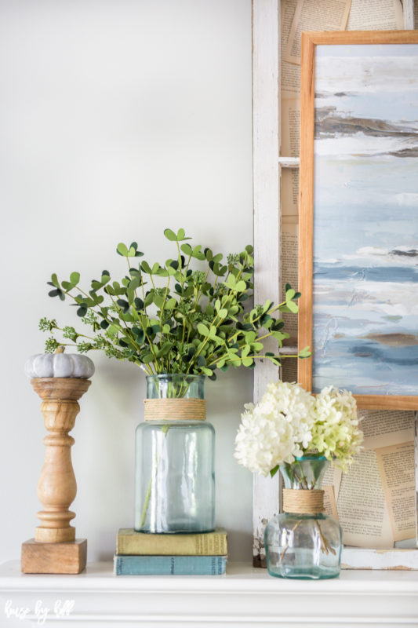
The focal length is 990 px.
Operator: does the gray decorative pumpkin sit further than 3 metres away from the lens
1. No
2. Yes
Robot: 1.
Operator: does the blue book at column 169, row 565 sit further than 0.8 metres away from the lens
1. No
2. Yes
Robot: 2.
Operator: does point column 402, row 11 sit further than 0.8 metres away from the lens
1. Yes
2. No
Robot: 1.
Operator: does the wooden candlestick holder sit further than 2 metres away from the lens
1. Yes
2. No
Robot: 2.
